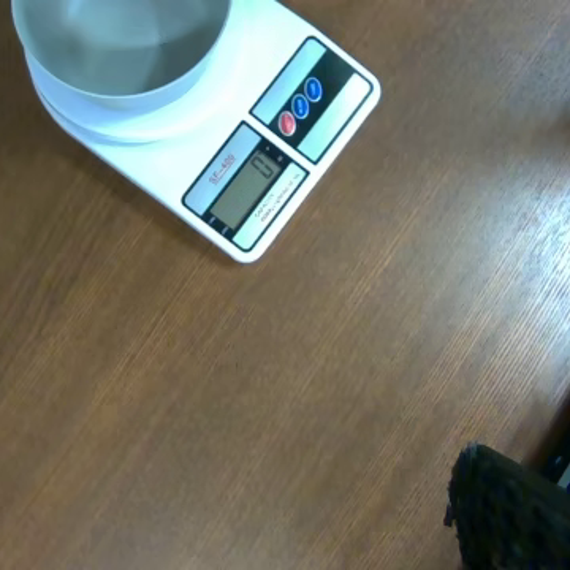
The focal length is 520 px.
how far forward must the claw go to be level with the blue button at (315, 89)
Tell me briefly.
The blue button at (315, 89) is 11.3 inches ahead.
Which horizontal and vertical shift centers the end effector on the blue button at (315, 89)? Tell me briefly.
Shift it 2.5 inches to the right and 1.6 inches up.
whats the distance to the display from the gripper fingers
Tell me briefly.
About 10.2 inches from the display.
